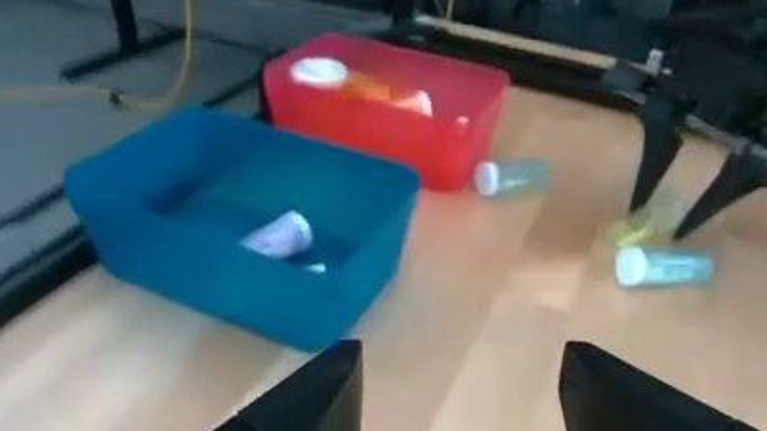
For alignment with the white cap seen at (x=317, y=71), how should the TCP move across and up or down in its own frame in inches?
3.3 to the left, 1.4 up
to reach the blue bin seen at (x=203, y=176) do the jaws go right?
no
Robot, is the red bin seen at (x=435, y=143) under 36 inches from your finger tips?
yes
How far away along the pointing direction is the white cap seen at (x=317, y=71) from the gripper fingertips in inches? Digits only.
17.1
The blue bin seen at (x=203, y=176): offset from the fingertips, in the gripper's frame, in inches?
6.4 to the left, 1.5 down, 14.2 forward
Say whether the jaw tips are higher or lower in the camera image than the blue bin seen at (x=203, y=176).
lower
